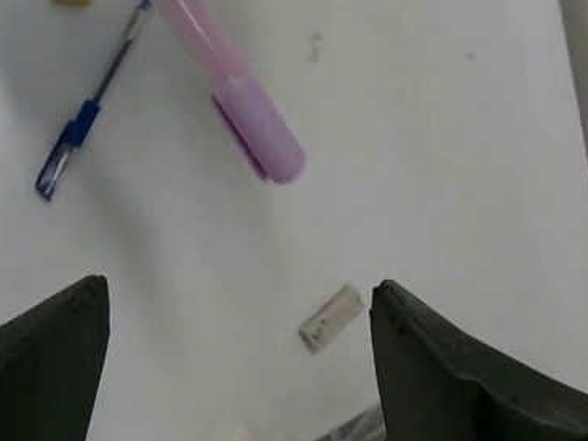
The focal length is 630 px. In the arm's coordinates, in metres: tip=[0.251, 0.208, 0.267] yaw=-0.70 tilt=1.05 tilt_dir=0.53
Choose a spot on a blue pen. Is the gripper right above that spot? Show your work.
Blue pen: pixel (75, 131)
Spot straight below the gripper: (36, 272)
Offset right in the picture: about 0.019 m
Offset up in the picture: about 0.084 m
Picture right, in the arm's axes = (cos(yaw), sin(yaw)) = (cos(-0.70), sin(-0.70)) = (0.765, -0.644)
Picture up, in the arm's axes = (-sin(yaw), cos(yaw)) = (0.644, 0.765)
Move = offset right * picture right + offset up * picture up = 0.019 * (0.765, -0.644) + 0.084 * (0.644, 0.765) = (0.069, 0.052) m
New position = tip + move = (0.251, 0.208) + (0.069, 0.052) = (0.320, 0.260) m
Distance to move = sqrt(0.069^2 + 0.052^2) = 0.086 m
Lined up (within 0.02 m)? 0.086 >= 0.02, so no
